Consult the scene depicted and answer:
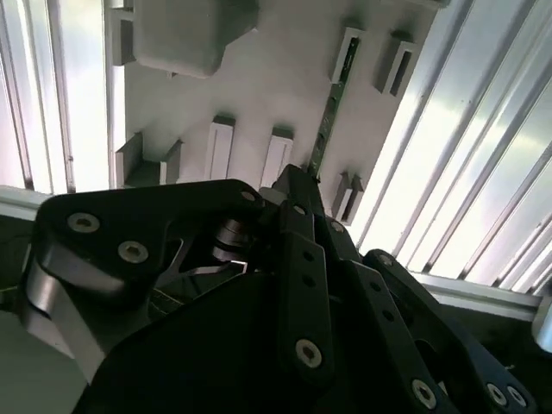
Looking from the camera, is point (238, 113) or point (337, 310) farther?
point (238, 113)

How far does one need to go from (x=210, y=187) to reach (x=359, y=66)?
18.3 centimetres

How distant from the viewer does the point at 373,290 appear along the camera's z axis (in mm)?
94

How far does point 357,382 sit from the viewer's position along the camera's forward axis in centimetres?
7.2

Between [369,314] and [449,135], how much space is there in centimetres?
24.2

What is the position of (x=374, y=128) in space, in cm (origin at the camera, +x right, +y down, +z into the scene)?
(7.9, -5.9, 26.9)

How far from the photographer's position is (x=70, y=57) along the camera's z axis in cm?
25.8

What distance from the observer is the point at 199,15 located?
11.0cm

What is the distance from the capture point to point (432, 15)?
0.226 m

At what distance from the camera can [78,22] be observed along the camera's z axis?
0.803ft

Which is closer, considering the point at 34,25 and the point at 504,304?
the point at 34,25

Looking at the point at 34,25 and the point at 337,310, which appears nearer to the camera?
the point at 337,310

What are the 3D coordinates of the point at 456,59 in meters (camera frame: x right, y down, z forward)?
(0.133, -0.106, 0.247)

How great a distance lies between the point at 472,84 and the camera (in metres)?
0.256

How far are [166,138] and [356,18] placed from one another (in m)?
0.169

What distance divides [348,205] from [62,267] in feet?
0.785

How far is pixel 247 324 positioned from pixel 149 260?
0.082 feet

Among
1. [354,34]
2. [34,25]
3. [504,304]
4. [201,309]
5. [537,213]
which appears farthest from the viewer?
[504,304]

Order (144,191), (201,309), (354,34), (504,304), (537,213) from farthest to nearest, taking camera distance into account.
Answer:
(504,304), (537,213), (354,34), (144,191), (201,309)

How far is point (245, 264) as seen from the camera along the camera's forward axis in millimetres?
116

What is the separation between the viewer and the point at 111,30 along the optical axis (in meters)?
0.206

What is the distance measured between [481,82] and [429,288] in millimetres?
216

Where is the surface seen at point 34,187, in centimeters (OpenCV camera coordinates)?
(-23.1, -1.6, 32.4)
